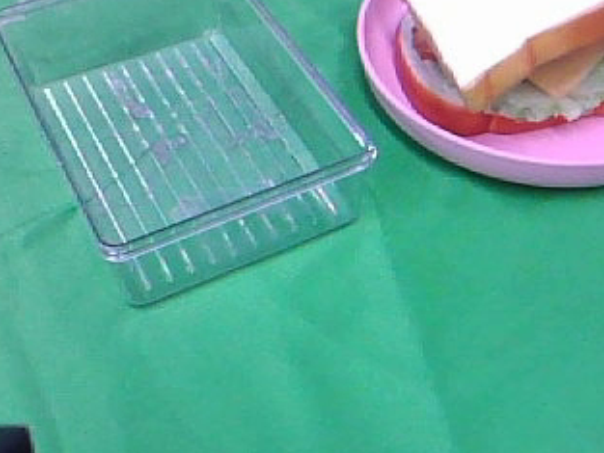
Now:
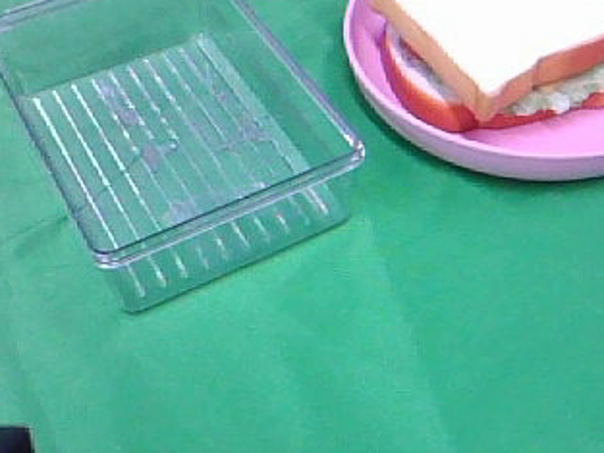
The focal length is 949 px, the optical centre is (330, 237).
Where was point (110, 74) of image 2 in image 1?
[122, 67]
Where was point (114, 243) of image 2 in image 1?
[122, 237]
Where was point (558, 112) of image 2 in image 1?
[569, 119]
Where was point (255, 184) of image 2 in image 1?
[264, 181]
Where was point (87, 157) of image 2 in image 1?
[97, 149]
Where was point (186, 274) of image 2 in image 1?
[192, 269]
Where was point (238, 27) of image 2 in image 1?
[251, 24]
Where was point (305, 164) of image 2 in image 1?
[315, 164]
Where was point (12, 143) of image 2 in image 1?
[21, 133]
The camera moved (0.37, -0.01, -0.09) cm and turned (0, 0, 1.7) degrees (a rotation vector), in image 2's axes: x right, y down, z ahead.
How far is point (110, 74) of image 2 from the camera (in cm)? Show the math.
Same point in image 1: (122, 67)
Lens distortion: small
Corrected for the turn = (122, 67) rotated by (0, 0, -1.7) degrees = (117, 73)
Disparity in x = 117 - 110 = 7 px, too small to triangulate
Estimated depth ~ 55.1 cm
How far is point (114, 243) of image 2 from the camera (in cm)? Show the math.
Same point in image 1: (122, 237)
Lens distortion: small
Corrected for the turn = (122, 237) rotated by (0, 0, -1.7) degrees = (122, 243)
Disparity in x = 122 - 114 = 8 px, too small to triangulate
Estimated depth ~ 46.2 cm
